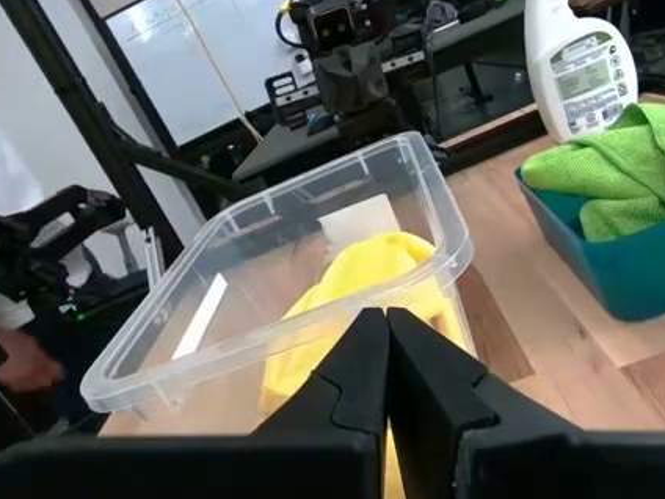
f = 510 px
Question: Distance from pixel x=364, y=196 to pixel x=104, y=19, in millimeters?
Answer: I'd say 3531 millimeters.

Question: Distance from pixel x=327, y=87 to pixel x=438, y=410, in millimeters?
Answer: I'd say 508 millimeters.

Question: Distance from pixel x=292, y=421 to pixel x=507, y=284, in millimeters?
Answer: I'd say 402 millimeters.

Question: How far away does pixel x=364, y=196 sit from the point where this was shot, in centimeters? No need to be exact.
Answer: It's roughly 42 centimeters from the lens.

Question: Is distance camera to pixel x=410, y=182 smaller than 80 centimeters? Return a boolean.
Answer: True

